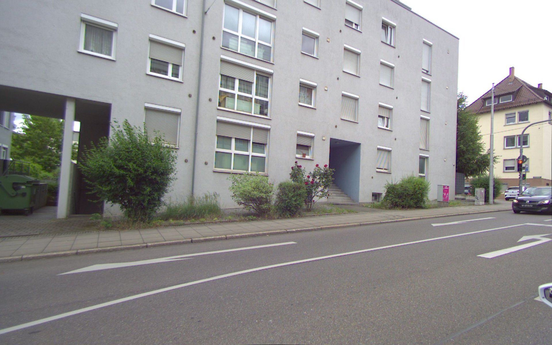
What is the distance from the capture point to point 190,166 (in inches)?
481

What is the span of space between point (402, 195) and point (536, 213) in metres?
5.79

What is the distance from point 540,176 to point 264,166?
123 feet

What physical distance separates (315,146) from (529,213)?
10663mm

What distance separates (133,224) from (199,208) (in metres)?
2.30

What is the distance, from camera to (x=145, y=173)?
28.9 ft

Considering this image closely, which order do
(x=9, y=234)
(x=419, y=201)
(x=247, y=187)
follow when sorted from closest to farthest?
(x=9, y=234), (x=247, y=187), (x=419, y=201)

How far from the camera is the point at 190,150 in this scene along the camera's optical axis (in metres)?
12.2

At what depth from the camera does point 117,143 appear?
8.68 metres

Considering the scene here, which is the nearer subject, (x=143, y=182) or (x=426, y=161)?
(x=143, y=182)

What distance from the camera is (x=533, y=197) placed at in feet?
48.4

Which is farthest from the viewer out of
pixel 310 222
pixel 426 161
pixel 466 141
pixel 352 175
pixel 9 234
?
pixel 466 141

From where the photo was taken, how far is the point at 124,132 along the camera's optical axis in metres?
8.84

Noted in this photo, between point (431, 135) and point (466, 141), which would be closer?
point (431, 135)

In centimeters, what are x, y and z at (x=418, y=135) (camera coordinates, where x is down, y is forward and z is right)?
(-277, 2090, 1039)

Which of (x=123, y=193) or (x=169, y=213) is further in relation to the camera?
(x=169, y=213)

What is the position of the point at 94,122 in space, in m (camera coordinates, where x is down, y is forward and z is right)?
(-2.65, 14.96, -9.69)

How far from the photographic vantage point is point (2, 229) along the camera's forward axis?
767 cm

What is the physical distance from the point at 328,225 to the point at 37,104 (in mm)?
13425

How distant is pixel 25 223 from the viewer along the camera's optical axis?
8.64 meters

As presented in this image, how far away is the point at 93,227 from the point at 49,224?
149 centimetres

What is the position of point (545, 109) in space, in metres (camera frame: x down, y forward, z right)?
(-7.74, 34.79, 32.86)

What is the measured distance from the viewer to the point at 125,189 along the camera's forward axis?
910cm
